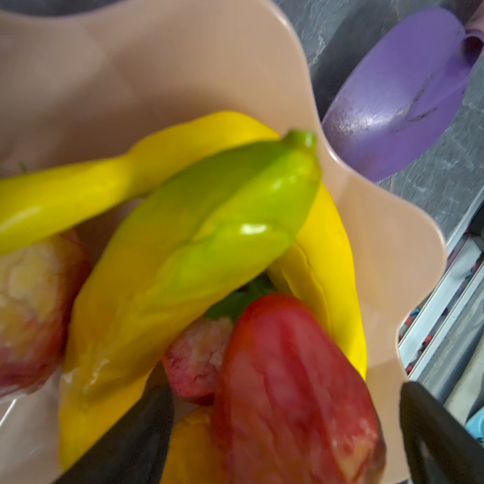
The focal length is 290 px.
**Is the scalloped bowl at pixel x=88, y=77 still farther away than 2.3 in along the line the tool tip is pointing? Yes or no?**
No

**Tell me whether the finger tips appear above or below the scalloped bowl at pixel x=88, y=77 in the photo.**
Below

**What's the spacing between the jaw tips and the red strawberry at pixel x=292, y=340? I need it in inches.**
1.0

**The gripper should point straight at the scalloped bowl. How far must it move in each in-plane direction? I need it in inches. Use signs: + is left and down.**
[+2.0, -3.5]

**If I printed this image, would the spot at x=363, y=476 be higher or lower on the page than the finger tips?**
Lower

